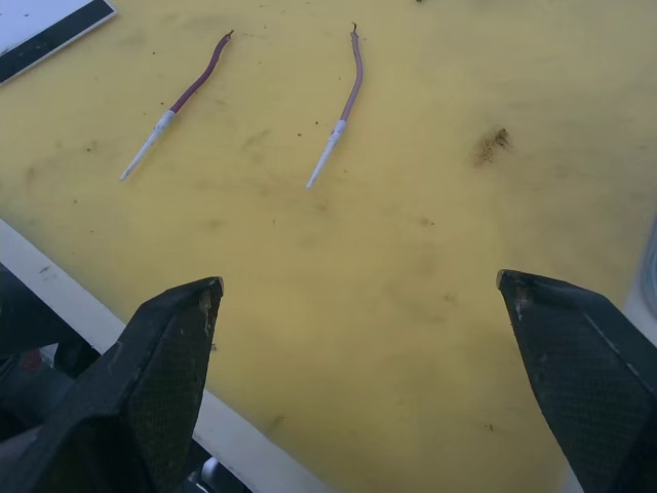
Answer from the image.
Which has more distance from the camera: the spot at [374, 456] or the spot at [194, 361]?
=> spot at [374, 456]
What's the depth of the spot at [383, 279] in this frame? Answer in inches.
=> 6.1
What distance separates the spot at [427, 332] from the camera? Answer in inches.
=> 5.6
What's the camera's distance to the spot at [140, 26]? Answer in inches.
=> 9.3
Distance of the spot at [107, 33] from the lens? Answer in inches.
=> 9.3
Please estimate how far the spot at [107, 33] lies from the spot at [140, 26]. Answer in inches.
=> 0.8
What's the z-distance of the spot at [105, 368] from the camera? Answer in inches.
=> 2.4
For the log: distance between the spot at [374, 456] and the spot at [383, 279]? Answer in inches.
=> 2.4
